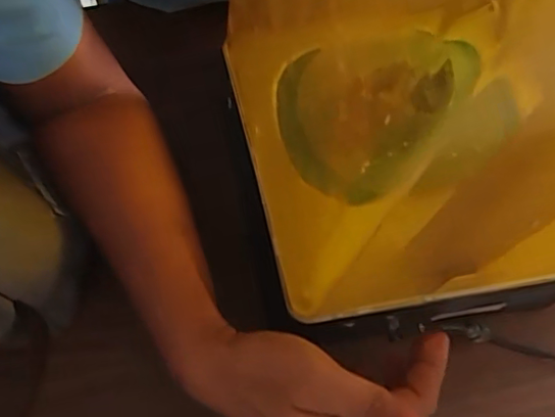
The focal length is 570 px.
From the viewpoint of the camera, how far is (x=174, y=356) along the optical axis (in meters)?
0.338

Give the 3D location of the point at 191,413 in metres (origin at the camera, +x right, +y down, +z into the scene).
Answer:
(-0.079, 0.182, 0.500)

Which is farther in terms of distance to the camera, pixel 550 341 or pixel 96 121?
pixel 550 341

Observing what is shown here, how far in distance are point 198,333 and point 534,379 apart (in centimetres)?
27.2

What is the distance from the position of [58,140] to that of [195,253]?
131 mm

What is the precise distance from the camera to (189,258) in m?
0.382

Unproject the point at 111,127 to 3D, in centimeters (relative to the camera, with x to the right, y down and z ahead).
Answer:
(-12.3, -5.9, 40.8)

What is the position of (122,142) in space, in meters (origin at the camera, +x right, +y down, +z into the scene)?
(-0.114, -0.048, 0.406)

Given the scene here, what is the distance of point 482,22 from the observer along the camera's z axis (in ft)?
1.313

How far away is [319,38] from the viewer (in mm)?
417

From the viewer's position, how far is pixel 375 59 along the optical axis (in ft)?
1.378

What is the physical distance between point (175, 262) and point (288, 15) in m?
0.188

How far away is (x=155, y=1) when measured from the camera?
21.19 inches

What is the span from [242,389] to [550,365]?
0.265 metres

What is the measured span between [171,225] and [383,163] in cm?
14.9

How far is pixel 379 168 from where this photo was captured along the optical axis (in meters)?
0.402

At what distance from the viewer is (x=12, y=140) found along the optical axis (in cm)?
43.9

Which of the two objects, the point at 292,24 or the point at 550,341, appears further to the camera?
the point at 550,341

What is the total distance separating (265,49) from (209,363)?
22.2 cm

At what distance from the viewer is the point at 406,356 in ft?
1.306
